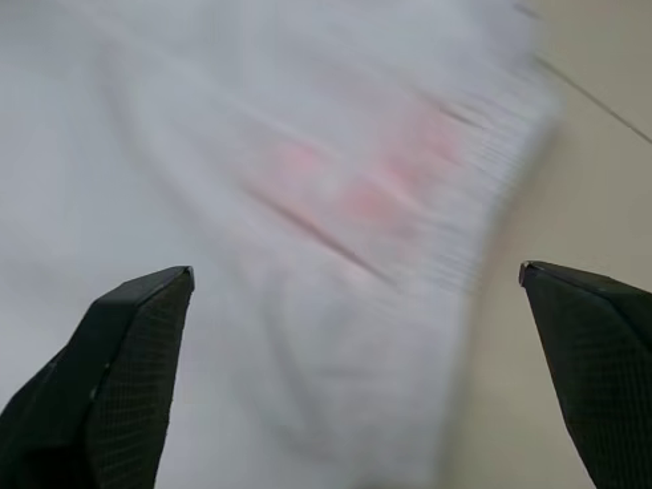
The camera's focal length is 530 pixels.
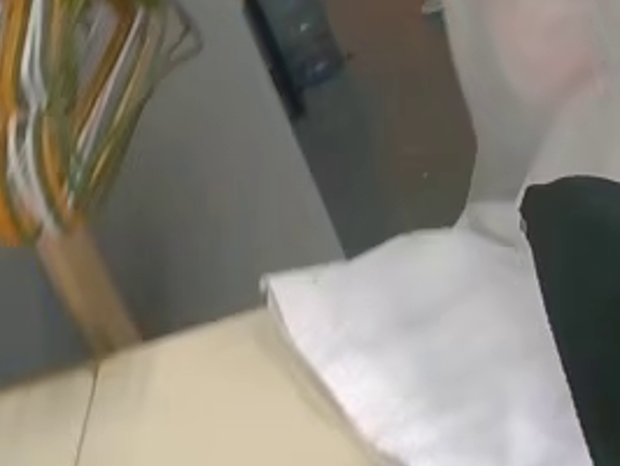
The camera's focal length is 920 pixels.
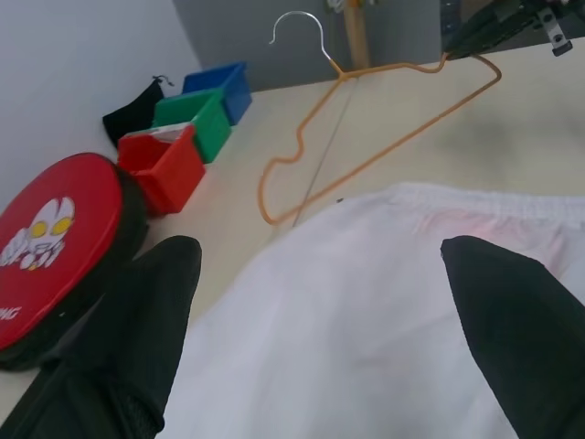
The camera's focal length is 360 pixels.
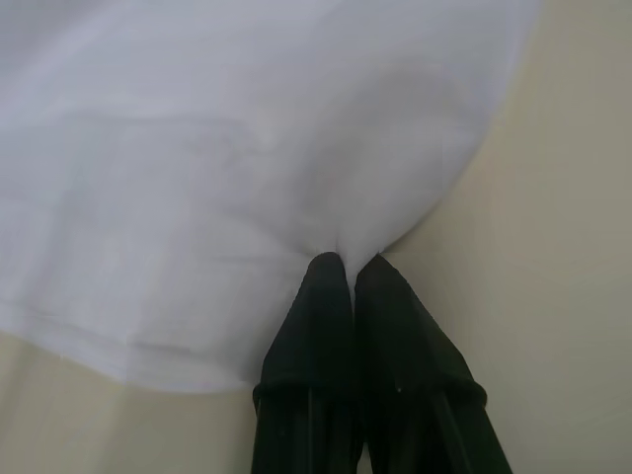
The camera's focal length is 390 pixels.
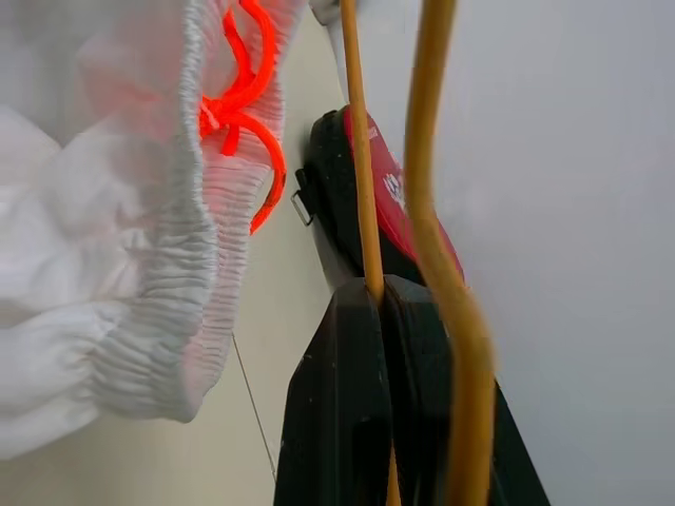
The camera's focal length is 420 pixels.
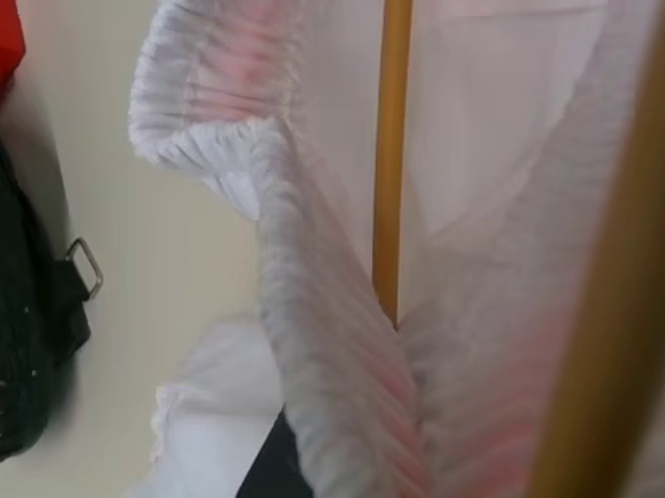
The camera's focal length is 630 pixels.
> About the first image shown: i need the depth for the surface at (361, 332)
8.1 inches
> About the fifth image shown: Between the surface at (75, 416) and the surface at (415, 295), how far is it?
2.9 inches
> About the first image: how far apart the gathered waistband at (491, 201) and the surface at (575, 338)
6.2 inches
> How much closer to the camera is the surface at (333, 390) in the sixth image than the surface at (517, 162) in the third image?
11.4 inches
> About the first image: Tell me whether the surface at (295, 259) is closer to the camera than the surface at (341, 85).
yes
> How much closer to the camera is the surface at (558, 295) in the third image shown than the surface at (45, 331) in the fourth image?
1.6 inches
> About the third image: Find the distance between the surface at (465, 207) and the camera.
12.8 inches
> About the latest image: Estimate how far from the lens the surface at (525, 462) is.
3.6 inches
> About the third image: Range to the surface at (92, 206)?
14.6 inches
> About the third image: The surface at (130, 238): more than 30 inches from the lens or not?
no
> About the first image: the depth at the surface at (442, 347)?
8.0 inches
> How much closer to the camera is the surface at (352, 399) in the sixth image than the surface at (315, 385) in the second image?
16.9 inches
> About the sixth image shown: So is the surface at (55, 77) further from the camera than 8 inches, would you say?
yes
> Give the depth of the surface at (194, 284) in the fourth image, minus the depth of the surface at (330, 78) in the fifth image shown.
-19.8 inches
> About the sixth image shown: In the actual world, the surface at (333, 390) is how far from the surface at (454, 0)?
5.2 inches
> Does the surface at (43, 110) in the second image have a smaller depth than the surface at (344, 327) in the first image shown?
no
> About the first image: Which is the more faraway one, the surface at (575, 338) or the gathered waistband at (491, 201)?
the gathered waistband at (491, 201)
